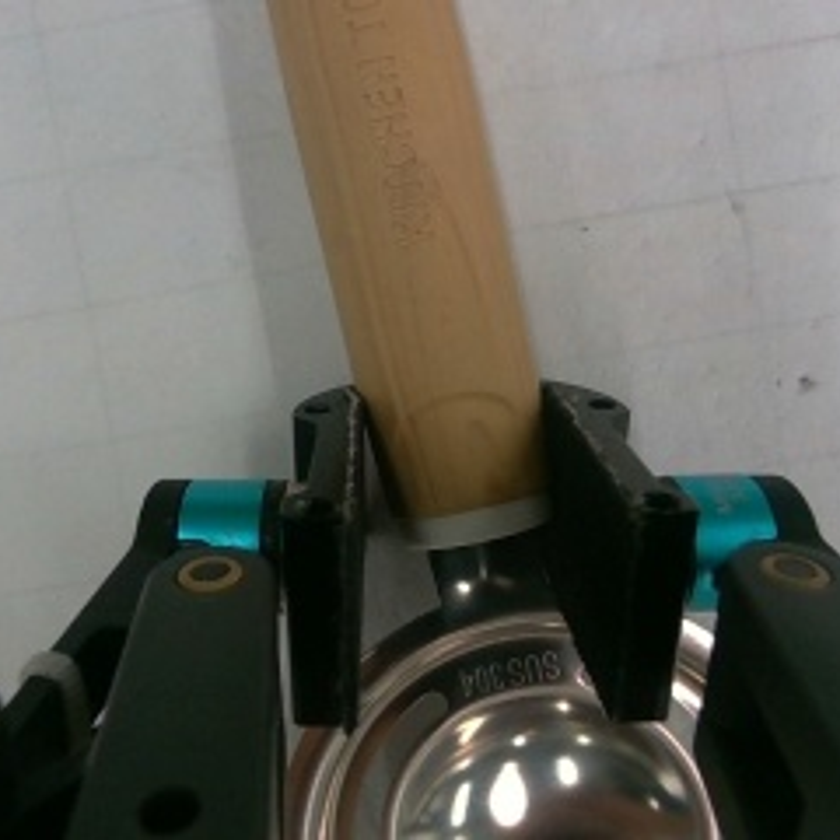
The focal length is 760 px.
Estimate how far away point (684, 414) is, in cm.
11.0
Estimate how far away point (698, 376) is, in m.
0.11
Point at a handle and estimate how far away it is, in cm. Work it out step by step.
Position in the image: (404, 187)
Edges: (333, 281), (504, 242)
Apparent size = √((504 − 333)² + (281 − 242)²) = 175 px
Real size ≈ 1.9 cm
Distance from the camera = focal length × real size / apparent size = 760 × 1.9 / 175 = 8.3 cm
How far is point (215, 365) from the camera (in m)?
0.11
